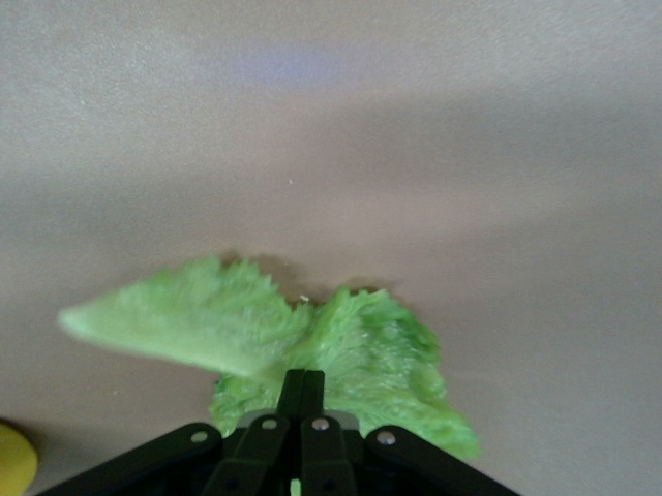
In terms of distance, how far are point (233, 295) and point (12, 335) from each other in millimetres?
104

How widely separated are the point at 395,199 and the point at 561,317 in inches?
3.72

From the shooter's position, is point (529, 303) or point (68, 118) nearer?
point (68, 118)

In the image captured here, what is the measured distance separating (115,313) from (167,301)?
1.04 inches

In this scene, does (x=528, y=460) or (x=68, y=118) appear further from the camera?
(x=528, y=460)

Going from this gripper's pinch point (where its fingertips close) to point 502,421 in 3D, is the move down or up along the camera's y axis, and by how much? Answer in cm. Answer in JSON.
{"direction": "down", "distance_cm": 2.5}

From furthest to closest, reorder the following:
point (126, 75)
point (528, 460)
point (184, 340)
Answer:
point (528, 460), point (184, 340), point (126, 75)

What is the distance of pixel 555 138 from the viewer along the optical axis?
0.498ft

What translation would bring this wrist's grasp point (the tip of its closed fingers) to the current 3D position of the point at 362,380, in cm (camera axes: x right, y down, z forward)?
(2.3, -0.6, 0.1)

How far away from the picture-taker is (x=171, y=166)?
0.497 ft

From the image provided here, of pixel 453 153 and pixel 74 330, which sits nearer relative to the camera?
pixel 453 153

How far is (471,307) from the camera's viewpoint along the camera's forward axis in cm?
17.5

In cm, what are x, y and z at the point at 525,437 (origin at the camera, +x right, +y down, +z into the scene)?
(9.7, 9.5, 20.1)

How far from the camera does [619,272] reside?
171 millimetres

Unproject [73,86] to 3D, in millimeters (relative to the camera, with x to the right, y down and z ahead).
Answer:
(-92, -58, 141)

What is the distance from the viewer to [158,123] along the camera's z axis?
0.479 feet

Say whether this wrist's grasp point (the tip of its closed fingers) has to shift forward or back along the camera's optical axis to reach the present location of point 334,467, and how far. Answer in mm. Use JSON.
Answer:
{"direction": "back", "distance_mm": 72}

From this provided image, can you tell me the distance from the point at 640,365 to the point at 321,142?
0.18m

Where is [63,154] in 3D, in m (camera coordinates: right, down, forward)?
(-0.101, -0.036, 0.149)

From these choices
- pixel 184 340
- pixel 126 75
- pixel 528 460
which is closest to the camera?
pixel 126 75

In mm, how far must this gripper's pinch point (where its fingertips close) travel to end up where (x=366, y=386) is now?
25

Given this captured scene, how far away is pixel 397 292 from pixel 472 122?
0.07 m

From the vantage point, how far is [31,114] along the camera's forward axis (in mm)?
144

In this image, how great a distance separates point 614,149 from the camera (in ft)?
0.50

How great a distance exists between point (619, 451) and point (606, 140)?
6.37 inches

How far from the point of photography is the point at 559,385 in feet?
0.62

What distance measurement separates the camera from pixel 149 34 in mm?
136
